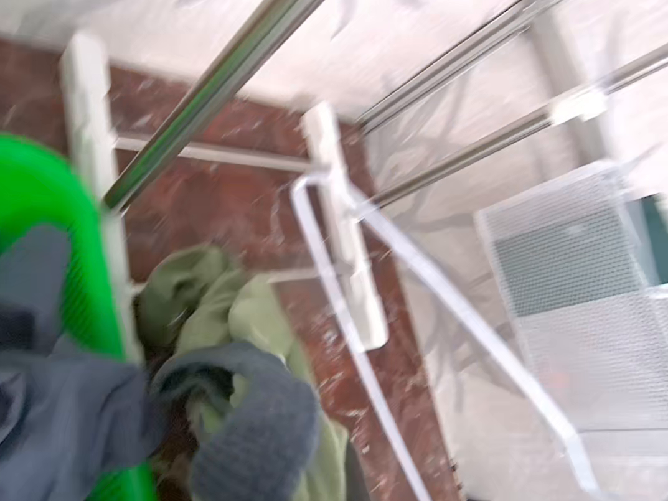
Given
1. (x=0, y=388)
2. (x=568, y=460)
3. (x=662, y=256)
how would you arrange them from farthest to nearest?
1. (x=568, y=460)
2. (x=662, y=256)
3. (x=0, y=388)

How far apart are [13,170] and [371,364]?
52.4cm

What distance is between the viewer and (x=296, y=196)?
627 mm

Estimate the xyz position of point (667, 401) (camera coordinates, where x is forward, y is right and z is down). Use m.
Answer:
(0.564, 0.435, 0.183)

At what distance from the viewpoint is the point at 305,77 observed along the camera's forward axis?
706mm

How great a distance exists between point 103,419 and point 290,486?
24.8cm

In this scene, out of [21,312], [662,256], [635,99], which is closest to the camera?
[21,312]

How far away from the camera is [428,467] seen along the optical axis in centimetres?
70.4

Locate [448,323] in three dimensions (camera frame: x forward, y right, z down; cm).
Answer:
(82.1, 22.1, 13.1)

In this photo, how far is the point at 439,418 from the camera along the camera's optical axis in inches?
30.04

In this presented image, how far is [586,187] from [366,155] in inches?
15.94

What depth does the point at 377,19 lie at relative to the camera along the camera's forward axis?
62.2cm

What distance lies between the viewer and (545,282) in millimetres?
600

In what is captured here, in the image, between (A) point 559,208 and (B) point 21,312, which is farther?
(A) point 559,208

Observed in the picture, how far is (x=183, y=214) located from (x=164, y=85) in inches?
6.85

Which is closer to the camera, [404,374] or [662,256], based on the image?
[662,256]

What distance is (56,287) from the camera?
0.315 meters

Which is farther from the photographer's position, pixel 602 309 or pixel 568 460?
pixel 568 460

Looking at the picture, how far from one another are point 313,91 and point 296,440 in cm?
73.9

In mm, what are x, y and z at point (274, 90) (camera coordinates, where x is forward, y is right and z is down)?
(705, -102, -258)

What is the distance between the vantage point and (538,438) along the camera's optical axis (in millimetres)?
721

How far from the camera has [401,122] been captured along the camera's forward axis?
2.837 feet

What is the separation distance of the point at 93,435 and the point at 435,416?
0.610 metres
